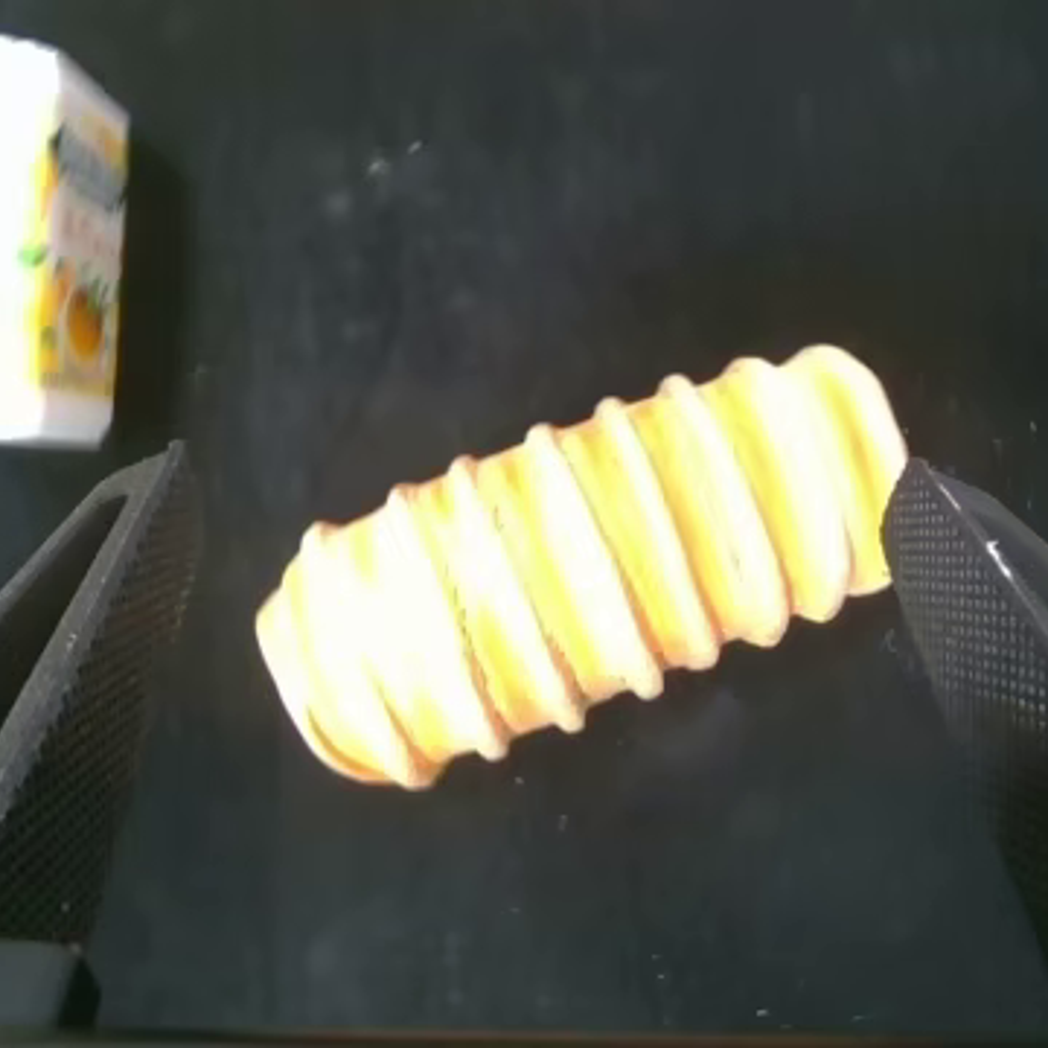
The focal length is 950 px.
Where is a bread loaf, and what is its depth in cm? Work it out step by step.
Position in the image: (580, 569)
Opposite edges: (282, 694), (899, 433)
Span in the image = √((899 - 282)² + (694 - 433)²) = 670 px
Physical span ≈ 13.9 cm
Distance from the camera = focal length · physical span / span in the image = 950 · 13.9 / 670 = 19.7 cm
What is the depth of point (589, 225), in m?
0.223
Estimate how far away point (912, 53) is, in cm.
21.5
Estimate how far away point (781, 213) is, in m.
0.219
